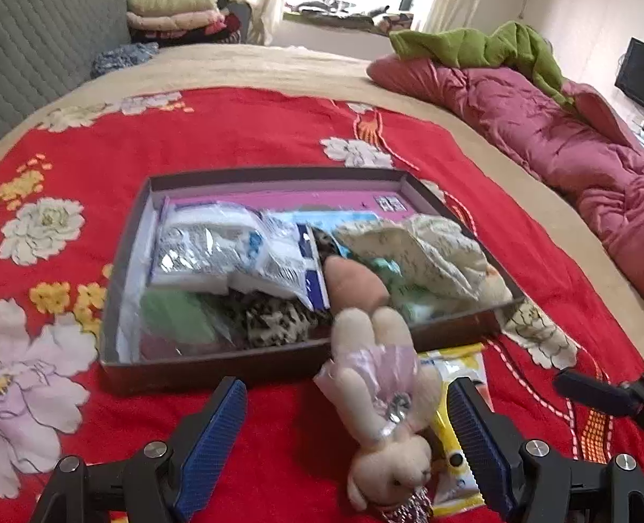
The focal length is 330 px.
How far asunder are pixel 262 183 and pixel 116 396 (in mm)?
260

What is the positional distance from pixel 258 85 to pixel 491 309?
2.464 ft

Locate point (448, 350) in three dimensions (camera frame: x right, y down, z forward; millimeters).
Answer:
(88, 61, 212)

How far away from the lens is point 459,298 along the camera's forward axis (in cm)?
21.2

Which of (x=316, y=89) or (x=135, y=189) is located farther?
(x=316, y=89)

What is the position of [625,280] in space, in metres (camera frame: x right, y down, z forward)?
(0.540, 0.017, 0.404)

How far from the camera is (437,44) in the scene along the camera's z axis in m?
0.852

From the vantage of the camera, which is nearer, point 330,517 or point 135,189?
point 330,517

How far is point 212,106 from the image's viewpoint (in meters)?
0.511

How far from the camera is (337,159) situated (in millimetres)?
440

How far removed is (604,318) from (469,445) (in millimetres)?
373

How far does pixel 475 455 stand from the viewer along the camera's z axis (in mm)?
77

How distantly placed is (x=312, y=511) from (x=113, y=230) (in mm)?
280

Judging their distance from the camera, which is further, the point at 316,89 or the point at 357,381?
the point at 316,89

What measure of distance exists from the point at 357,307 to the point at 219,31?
1.896 metres

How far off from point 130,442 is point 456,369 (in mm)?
208

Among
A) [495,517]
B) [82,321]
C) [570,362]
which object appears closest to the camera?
[495,517]

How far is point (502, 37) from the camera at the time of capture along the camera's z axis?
816mm

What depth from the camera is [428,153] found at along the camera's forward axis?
53.8 centimetres

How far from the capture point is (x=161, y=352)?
6.70 inches

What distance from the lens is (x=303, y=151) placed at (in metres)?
0.440

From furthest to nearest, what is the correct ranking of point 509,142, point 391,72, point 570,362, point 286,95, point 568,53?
point 568,53 → point 391,72 → point 509,142 → point 286,95 → point 570,362

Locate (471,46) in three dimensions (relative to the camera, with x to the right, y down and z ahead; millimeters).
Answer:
(477, -744, 857)
